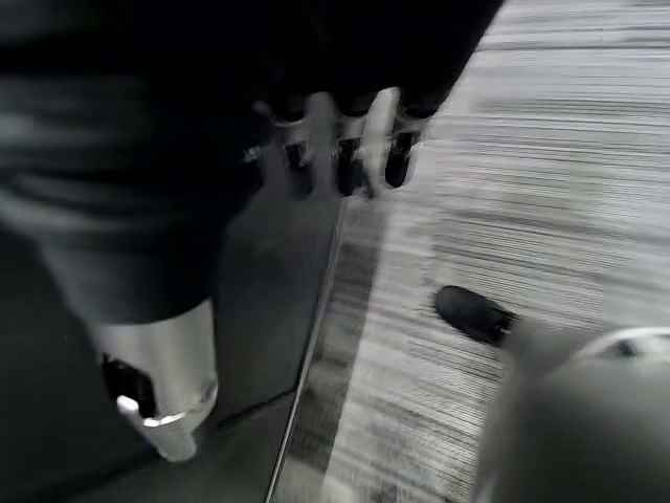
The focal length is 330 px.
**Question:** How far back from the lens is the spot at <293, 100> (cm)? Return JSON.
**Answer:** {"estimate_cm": 12.8}

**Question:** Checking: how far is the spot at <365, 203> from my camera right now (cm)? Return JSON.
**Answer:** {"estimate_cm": 63.6}

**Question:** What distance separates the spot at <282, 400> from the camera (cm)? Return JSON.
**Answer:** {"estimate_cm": 34.8}

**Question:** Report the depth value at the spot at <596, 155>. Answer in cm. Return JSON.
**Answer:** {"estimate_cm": 51.3}

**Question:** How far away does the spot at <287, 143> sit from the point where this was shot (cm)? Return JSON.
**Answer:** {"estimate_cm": 15.6}

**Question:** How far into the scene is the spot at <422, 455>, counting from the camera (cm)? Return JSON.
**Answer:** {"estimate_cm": 52.5}

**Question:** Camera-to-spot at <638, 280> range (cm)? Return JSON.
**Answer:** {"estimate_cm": 46.8}

